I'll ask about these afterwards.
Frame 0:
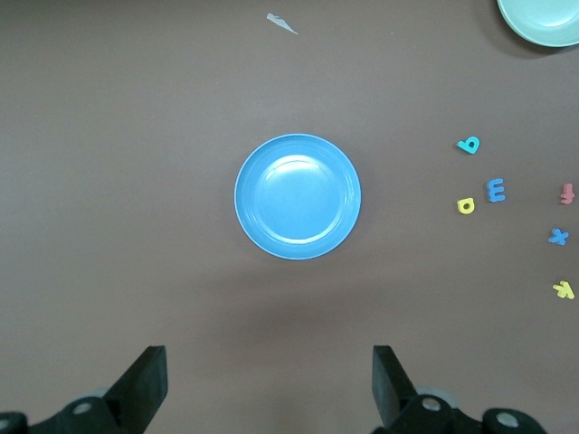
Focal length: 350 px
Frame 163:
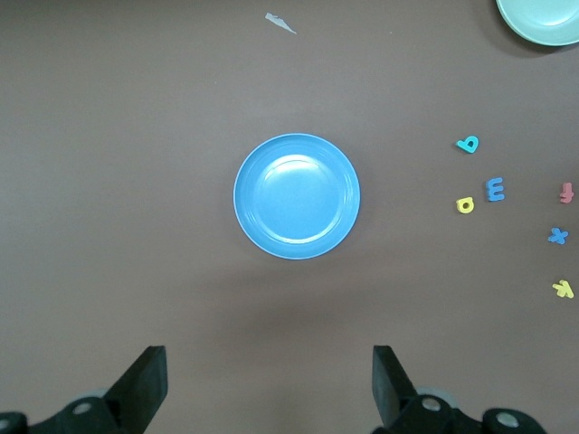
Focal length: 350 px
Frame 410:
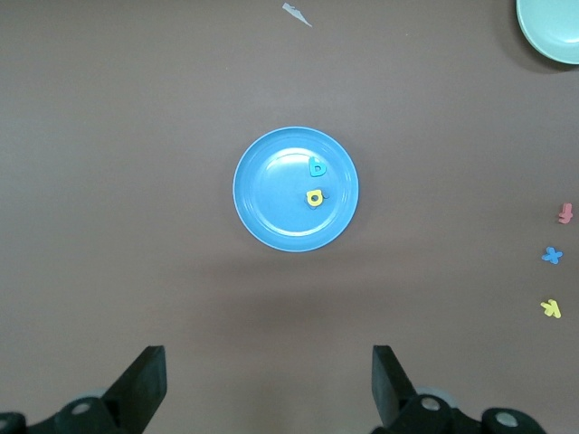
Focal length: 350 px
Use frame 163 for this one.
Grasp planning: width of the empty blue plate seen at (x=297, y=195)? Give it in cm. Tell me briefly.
19.7cm wide.
